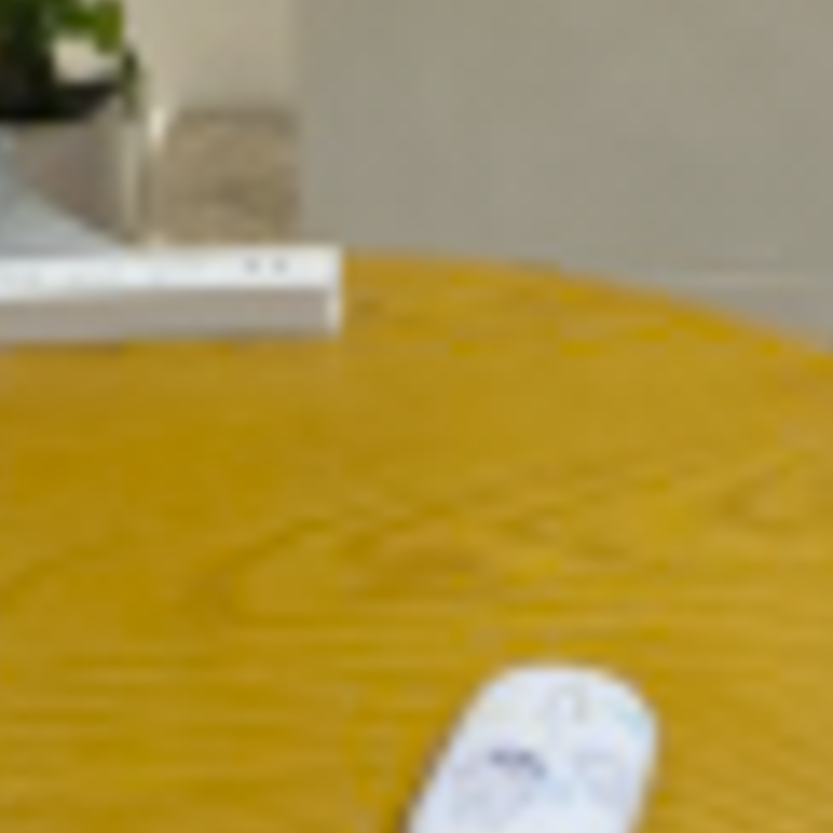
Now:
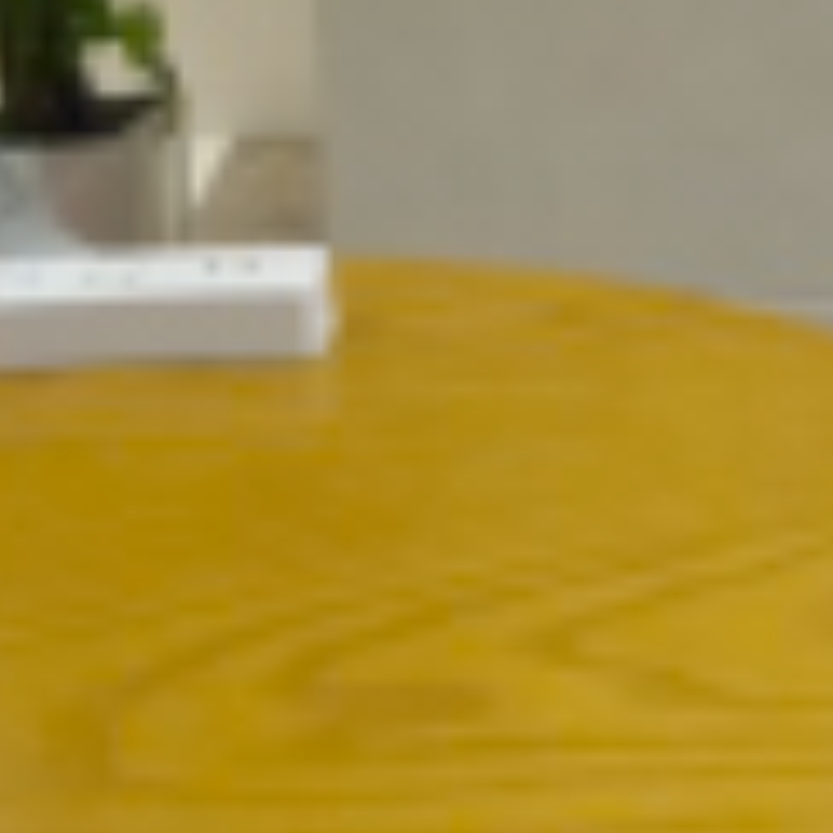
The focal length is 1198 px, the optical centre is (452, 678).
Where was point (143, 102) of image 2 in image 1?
[106, 86]
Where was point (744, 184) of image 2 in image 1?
[661, 176]
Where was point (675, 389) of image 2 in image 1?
[602, 358]
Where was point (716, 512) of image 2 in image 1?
[631, 445]
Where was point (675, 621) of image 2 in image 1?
[603, 517]
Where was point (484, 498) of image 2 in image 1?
[468, 437]
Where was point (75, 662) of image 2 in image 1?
[195, 548]
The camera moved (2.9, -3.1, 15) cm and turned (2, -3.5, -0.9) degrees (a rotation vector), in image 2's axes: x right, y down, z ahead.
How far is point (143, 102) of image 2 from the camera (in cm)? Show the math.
Match in image 1: (106, 86)
Lens distortion: too large to triangulate
Estimated depth ~ 160.1 cm
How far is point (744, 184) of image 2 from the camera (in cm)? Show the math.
Match in image 1: (661, 176)
Lens distortion: too large to triangulate
Estimated depth ~ 85.9 cm
